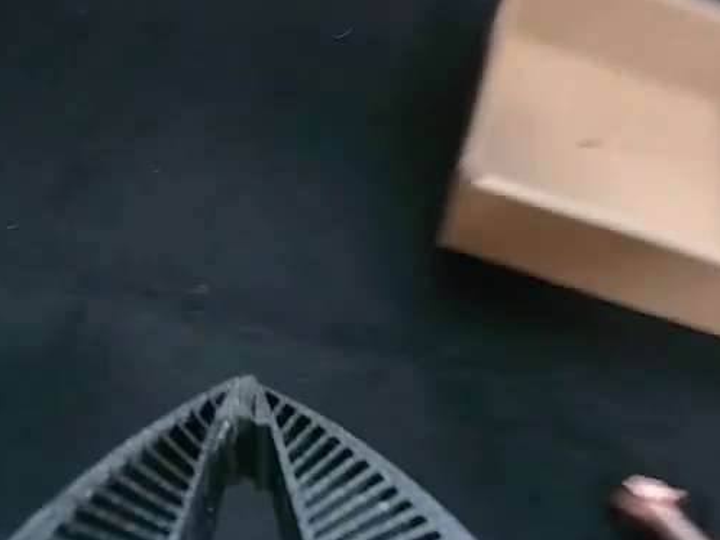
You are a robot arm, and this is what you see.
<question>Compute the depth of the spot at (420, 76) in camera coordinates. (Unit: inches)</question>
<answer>About 11.8 inches.</answer>
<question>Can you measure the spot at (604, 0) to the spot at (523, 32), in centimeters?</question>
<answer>About 3.6 centimeters.</answer>
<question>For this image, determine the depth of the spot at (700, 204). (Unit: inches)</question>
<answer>About 11.5 inches.</answer>
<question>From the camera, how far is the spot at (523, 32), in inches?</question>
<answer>About 12.7 inches.</answer>
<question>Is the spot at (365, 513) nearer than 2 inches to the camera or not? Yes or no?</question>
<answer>No.</answer>
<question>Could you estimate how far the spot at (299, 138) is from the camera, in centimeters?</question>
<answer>About 26.1 centimeters.</answer>
